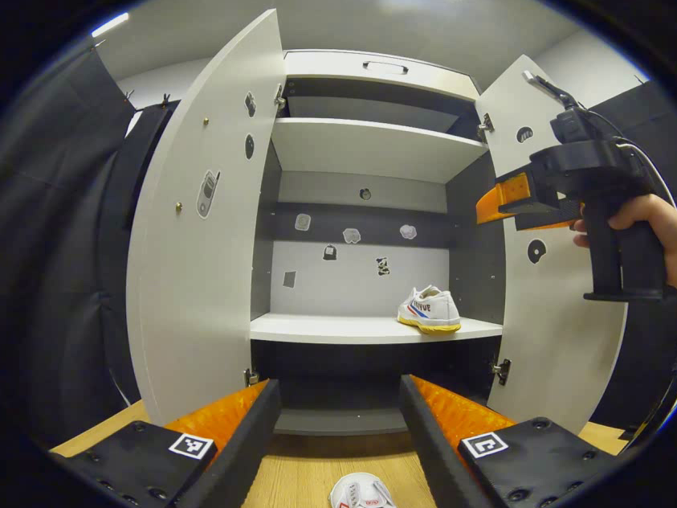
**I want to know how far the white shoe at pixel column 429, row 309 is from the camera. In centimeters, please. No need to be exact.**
40

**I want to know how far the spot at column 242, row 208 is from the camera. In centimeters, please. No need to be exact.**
35

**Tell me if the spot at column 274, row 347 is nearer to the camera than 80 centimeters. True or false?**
True.

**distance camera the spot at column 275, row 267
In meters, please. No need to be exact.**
0.69

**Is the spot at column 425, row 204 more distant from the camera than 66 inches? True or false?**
False.

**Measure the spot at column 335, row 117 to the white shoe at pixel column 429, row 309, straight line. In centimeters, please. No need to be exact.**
64

